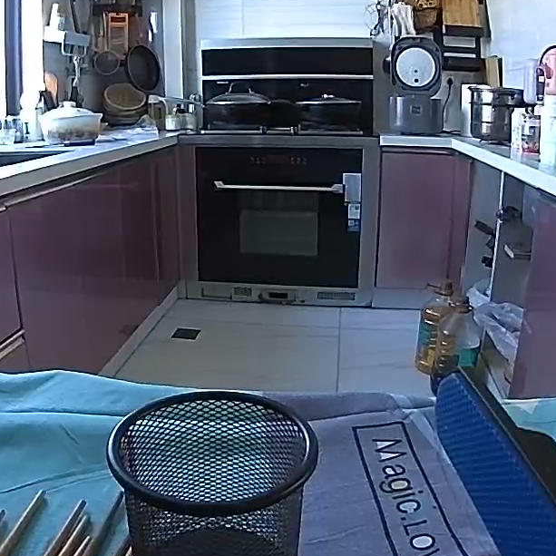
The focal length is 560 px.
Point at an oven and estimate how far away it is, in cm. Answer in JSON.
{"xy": [281, 212], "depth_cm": 238.9}
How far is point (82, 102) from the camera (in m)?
2.56
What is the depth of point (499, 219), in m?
1.56
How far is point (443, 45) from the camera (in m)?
2.48
